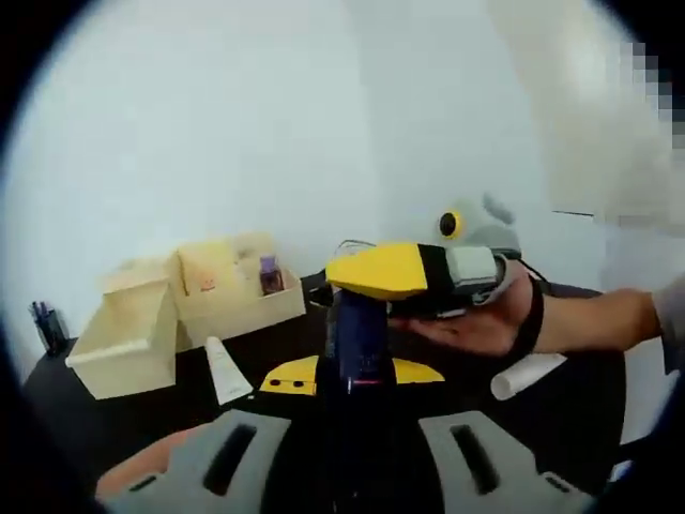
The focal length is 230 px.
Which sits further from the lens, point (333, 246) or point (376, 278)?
Point (333, 246).
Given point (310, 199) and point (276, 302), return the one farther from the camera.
Point (310, 199).
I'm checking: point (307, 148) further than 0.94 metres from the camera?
No.
